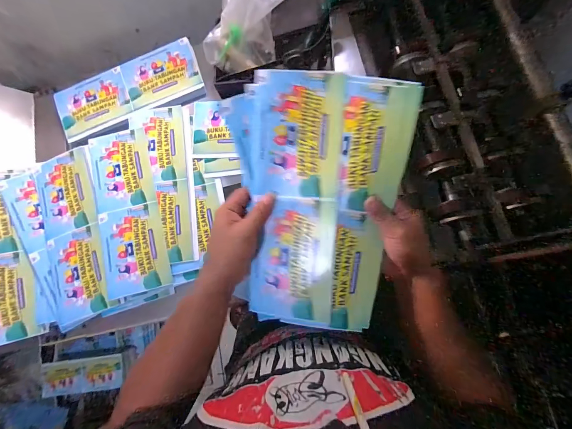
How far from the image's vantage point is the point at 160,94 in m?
0.605

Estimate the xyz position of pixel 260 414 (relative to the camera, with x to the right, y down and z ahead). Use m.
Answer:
(-0.023, 0.180, 0.267)

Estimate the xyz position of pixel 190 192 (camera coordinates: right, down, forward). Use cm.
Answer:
(-18.0, -4.1, 55.8)

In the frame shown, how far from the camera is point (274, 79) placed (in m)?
0.363

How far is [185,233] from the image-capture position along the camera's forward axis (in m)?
0.536

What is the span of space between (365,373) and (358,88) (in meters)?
0.322

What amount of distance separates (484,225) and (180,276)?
529 millimetres

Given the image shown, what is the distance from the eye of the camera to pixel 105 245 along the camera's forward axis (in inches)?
20.48

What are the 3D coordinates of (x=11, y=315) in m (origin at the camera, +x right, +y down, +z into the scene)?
(-0.479, 0.176, 0.517)

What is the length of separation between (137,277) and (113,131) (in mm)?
289

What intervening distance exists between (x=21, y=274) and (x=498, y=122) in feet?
2.873

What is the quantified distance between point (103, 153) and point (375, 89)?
19.47 inches

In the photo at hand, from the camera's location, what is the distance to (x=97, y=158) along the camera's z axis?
554 mm

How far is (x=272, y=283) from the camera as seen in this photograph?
15.17 inches

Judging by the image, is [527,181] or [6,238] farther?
[6,238]

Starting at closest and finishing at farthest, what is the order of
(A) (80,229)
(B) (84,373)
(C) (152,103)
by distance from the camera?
(A) (80,229)
(C) (152,103)
(B) (84,373)

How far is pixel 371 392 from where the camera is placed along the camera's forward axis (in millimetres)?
284

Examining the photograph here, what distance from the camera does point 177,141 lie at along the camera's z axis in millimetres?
575

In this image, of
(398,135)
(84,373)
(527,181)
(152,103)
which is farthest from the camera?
(84,373)

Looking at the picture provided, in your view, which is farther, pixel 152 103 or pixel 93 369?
pixel 93 369

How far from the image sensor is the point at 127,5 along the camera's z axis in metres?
0.779

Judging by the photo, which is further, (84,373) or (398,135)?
(84,373)

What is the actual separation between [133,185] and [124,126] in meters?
0.127
